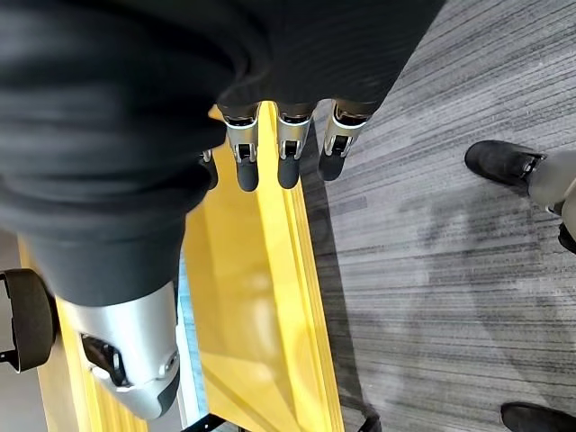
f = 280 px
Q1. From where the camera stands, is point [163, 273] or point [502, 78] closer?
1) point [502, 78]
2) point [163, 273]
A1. 2

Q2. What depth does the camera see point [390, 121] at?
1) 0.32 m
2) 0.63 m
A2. 2

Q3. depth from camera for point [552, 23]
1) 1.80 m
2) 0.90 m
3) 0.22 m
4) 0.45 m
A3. 4

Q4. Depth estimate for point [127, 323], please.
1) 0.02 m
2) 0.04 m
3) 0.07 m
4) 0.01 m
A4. 3

